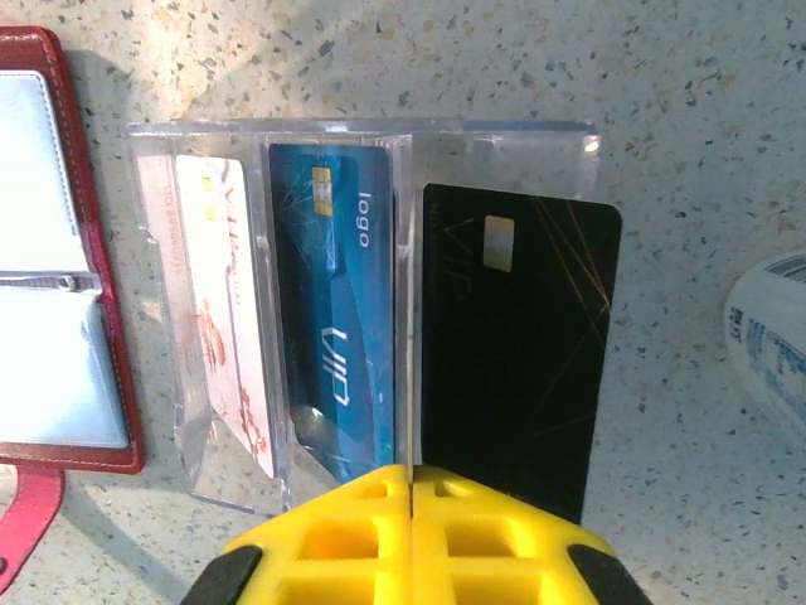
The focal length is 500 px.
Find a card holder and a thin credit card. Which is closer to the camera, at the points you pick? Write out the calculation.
Card holder: pixel (68, 406), depth ≈ 18.1 cm
Thin credit card: pixel (519, 267), depth ≈ 9.5 cm
Compare the depths: 9.5 < 18.1
Answer: thin credit card
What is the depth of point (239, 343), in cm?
13.4
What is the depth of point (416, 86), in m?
0.141
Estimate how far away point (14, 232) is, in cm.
16.2
